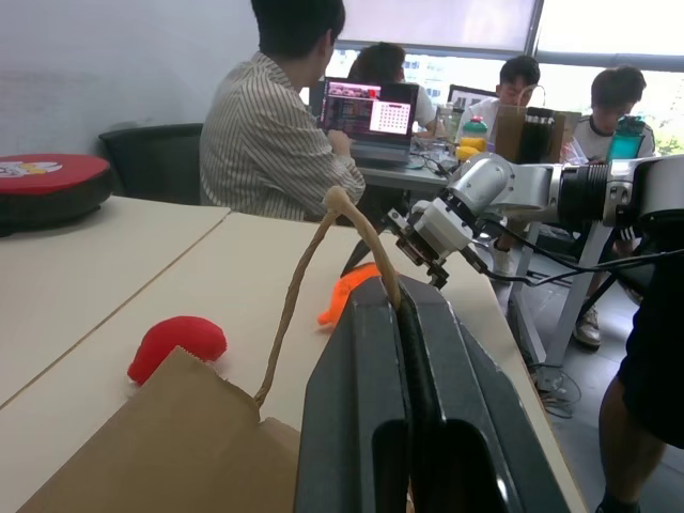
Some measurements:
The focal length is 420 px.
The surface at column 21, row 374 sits 342 mm from the camera.
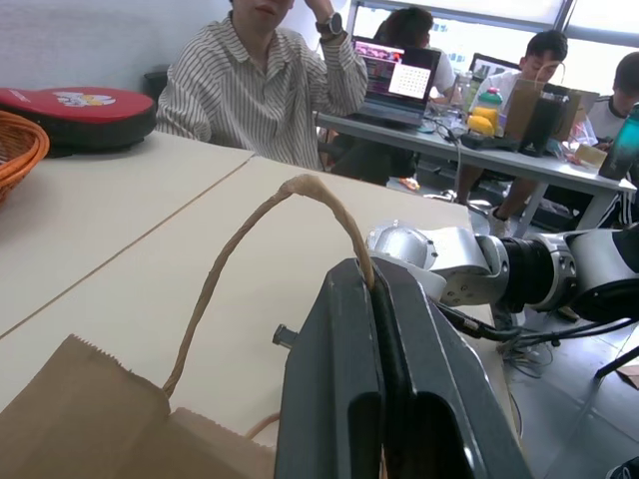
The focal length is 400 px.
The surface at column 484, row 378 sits 62 mm from the camera.
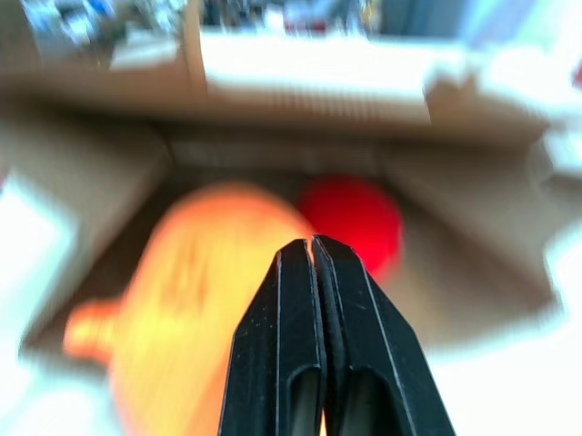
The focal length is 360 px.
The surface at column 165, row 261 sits 130 mm from the camera.
